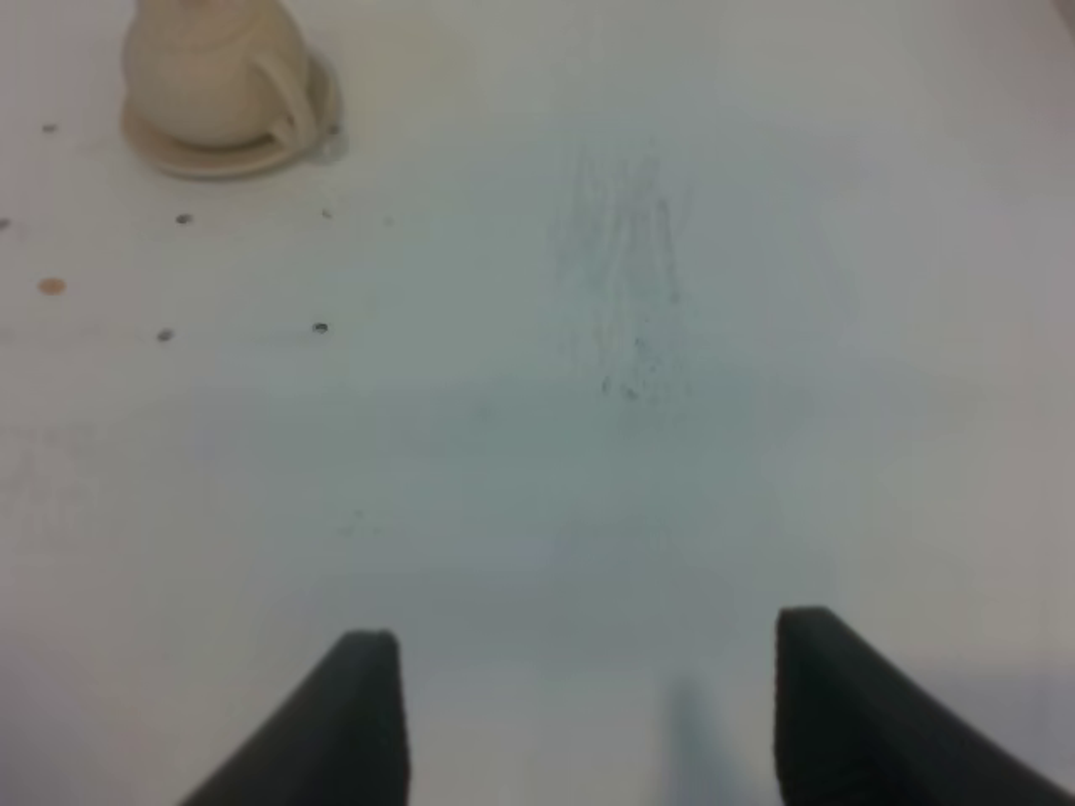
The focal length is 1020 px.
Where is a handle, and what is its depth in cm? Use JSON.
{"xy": [296, 130], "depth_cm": 50.1}
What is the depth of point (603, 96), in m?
0.548
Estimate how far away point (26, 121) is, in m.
0.539
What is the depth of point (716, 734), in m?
0.353
